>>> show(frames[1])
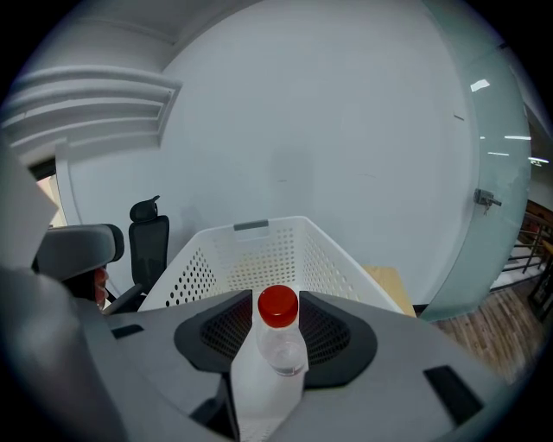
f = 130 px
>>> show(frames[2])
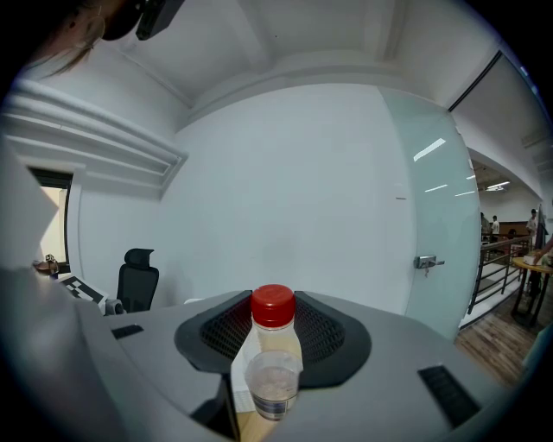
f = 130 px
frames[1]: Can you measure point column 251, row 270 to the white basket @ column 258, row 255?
0.053 m
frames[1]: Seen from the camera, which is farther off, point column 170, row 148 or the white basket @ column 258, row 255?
Point column 170, row 148
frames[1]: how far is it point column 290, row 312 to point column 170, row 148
1.484 m
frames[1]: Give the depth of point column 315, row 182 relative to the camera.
0.645 m
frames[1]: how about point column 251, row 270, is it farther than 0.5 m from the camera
No
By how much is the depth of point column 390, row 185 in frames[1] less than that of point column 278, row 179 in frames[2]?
0.374 m
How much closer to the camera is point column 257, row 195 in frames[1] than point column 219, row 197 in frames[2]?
0.214 m
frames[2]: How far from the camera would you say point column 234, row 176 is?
0.971 m
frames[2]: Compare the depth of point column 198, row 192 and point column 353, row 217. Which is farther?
Point column 198, row 192
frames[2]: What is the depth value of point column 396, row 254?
0.676 m
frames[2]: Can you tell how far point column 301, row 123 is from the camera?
0.838 m
